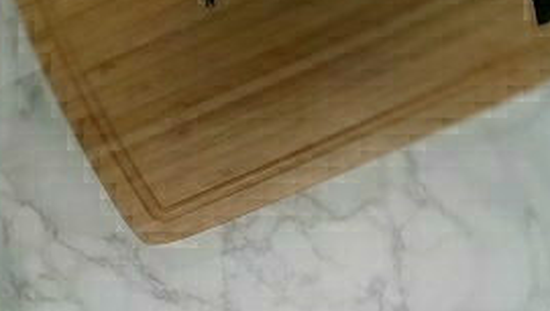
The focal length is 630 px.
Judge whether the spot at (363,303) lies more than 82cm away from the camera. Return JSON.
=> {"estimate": false}
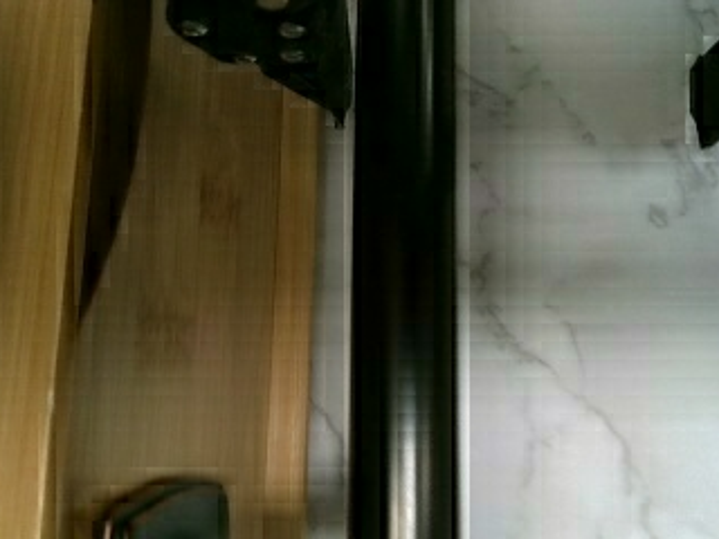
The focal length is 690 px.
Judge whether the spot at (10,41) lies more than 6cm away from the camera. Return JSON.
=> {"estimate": true}
